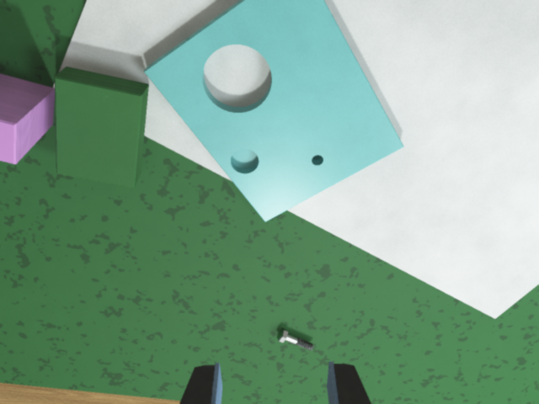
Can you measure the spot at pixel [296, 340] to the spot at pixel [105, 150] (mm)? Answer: 207 millimetres.
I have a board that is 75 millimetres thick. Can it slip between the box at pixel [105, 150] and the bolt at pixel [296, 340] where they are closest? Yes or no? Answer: Yes.
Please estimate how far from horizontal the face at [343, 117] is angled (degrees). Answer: 0°.
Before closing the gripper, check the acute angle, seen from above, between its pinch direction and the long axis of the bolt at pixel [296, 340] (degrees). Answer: 32°.
